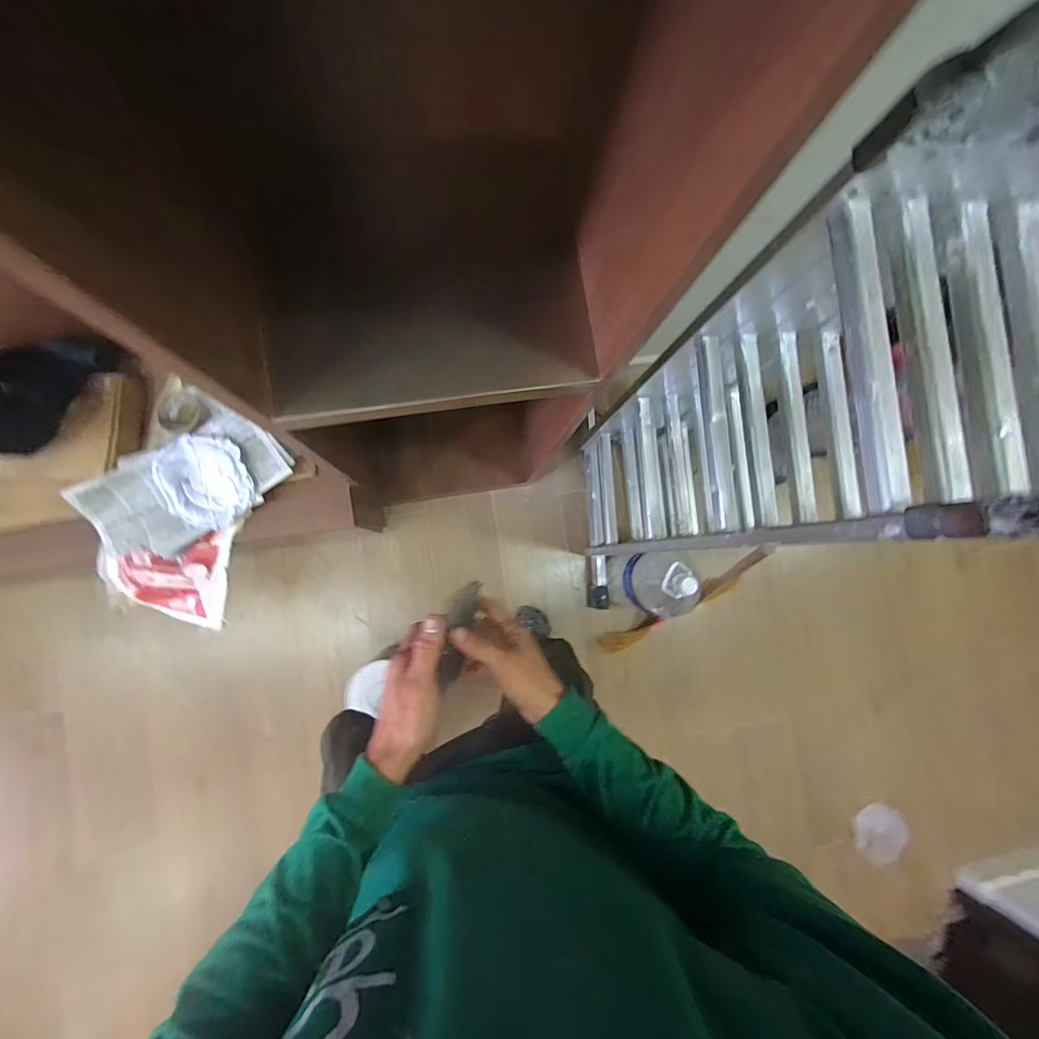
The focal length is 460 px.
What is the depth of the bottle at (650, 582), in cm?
120.7
